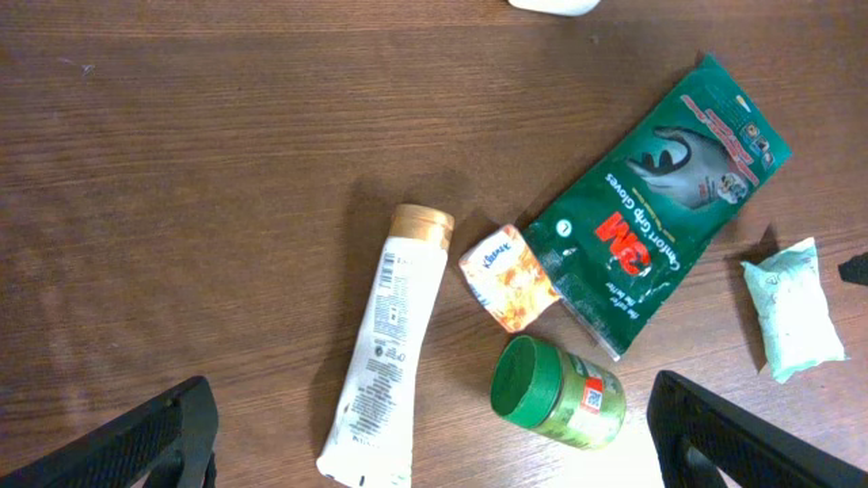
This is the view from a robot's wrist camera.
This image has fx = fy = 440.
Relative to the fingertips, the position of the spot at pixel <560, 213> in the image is higher.
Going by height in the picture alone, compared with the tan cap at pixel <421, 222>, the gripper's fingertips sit lower.
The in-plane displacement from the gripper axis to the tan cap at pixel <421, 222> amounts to 1.0 cm left and 5.5 cm down.
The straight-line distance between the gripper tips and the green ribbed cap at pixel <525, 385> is 24.0 cm.
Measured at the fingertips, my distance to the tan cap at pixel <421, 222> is 23.3 cm.
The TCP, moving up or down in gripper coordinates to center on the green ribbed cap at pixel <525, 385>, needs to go 15.8 cm down.
